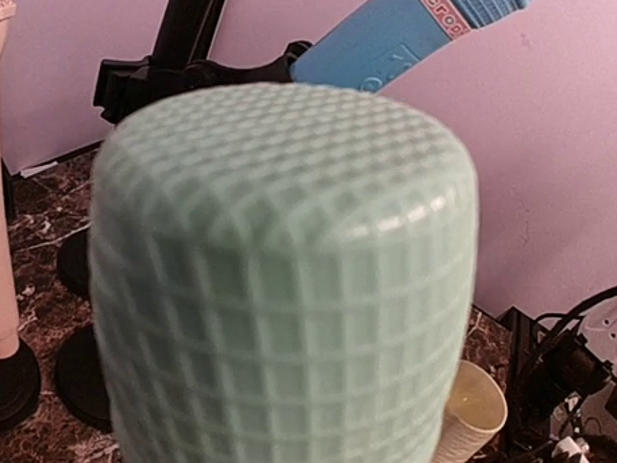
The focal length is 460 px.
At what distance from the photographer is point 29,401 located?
0.315 meters

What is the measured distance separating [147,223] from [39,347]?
41.5cm

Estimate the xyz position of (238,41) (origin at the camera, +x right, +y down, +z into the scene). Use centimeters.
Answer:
(-12.2, -34.8, 79.1)

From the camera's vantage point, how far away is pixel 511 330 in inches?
28.52

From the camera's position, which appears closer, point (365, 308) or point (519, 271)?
point (365, 308)

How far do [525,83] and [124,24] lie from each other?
0.603 meters

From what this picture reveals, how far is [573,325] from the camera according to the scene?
1.784 feet

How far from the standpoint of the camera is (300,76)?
0.195 m

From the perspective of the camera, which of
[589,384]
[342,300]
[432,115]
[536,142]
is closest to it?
[342,300]

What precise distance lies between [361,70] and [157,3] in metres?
0.600

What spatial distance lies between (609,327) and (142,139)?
21.67 inches

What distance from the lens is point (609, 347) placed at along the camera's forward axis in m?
0.453

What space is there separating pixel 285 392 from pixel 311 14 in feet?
2.542

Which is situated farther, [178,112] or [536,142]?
[536,142]

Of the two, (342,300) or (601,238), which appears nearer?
(342,300)

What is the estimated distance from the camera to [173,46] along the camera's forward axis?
373 millimetres

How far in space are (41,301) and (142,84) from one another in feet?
0.799

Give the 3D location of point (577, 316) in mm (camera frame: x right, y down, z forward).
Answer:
(343, 103, 516)

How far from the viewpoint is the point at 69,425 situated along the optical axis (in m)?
0.326

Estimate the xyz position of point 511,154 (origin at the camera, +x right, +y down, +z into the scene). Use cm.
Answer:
(32.1, -12.2, 68.1)

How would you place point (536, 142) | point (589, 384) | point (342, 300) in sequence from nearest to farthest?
point (342, 300) < point (589, 384) < point (536, 142)

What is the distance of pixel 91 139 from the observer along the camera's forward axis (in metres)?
0.681

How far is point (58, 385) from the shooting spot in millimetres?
340
